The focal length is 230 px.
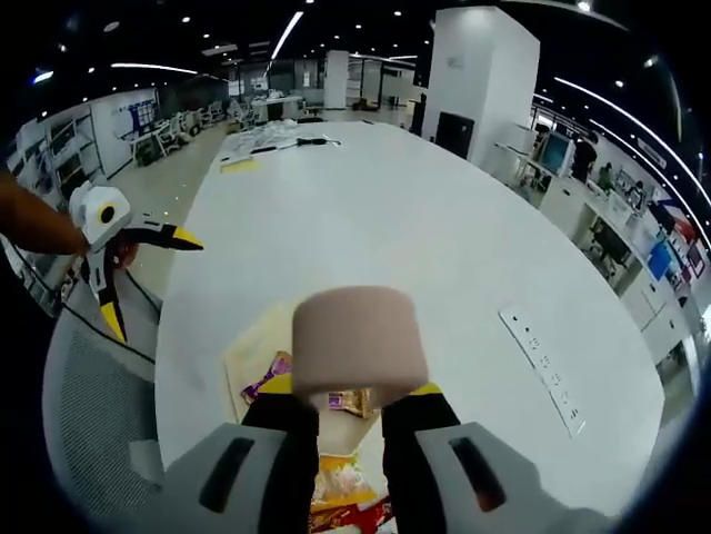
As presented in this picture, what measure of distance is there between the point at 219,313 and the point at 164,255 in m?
2.062

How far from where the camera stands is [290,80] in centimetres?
475.4

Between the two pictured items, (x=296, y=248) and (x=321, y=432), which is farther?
(x=296, y=248)

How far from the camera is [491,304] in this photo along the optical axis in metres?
0.374

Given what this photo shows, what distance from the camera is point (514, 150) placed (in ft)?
5.704

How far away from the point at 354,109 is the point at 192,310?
700.9 centimetres

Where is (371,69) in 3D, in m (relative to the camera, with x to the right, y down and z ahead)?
(0.521, -5.639, 4.814)

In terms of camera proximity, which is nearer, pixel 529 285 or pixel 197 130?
pixel 529 285

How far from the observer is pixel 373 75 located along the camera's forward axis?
4.954m

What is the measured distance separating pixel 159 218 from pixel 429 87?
3850 millimetres

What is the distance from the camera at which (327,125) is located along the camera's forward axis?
136.9 centimetres

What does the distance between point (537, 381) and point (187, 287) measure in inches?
24.90

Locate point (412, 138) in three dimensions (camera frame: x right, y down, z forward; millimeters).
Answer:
(357, -786, 1218)

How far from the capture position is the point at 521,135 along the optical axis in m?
1.622

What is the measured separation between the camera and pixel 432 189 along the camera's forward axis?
2.256 ft

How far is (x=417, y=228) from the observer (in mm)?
520

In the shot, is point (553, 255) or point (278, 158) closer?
point (553, 255)
